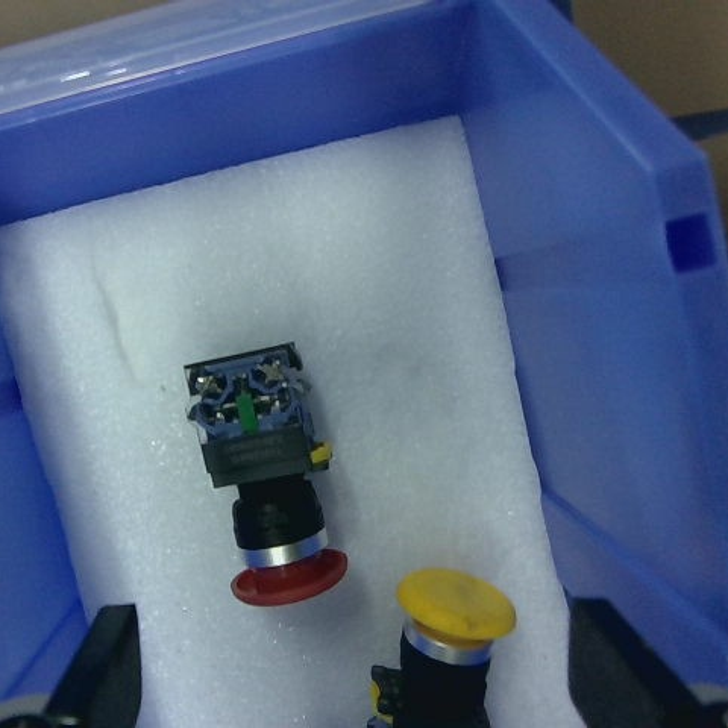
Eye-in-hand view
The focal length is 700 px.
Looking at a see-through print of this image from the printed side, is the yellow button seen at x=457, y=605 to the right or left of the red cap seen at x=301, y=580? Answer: right
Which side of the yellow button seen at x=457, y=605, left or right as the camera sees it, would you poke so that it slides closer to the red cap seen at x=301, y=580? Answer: right
